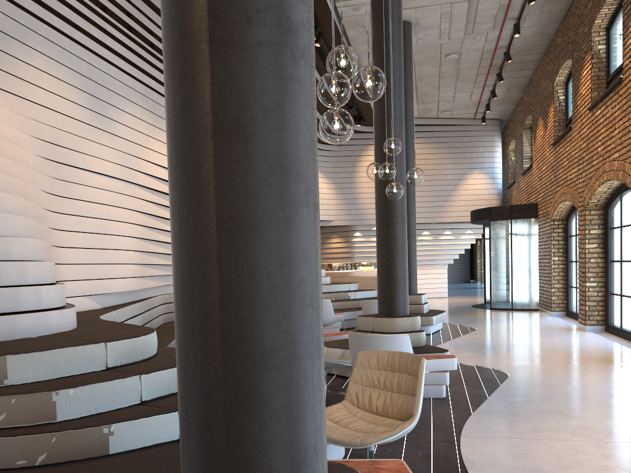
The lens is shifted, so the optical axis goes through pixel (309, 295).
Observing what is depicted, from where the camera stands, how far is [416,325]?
6.35 m

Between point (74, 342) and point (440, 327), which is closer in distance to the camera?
point (74, 342)

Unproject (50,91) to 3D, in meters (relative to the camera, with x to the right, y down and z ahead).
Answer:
(-2.71, -2.14, 5.69)

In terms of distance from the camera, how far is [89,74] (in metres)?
6.33

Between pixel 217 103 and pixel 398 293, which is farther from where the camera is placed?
pixel 398 293

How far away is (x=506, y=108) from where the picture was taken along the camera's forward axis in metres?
17.2

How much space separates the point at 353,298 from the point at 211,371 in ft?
36.6

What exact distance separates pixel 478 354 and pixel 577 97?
5.69 meters

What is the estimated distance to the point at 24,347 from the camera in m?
3.16

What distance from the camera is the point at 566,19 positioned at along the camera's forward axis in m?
10.7

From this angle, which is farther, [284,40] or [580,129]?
[580,129]

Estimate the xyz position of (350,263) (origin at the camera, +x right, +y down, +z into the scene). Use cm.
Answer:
(153, -117, 1994)

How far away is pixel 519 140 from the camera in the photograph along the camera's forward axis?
1659 cm

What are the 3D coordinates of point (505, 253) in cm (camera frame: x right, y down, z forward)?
(519, -111, 1436)

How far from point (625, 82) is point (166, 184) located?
6770mm

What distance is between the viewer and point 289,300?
1.24m

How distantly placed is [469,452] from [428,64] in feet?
38.4

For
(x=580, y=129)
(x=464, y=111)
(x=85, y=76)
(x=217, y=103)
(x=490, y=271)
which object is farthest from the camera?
(x=464, y=111)

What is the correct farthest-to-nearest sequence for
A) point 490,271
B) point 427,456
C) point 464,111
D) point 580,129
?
point 464,111 → point 490,271 → point 580,129 → point 427,456

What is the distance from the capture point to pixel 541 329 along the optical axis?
33.9 feet

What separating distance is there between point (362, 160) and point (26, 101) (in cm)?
1420

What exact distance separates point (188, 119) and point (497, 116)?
19.0 metres

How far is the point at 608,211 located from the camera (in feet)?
31.0
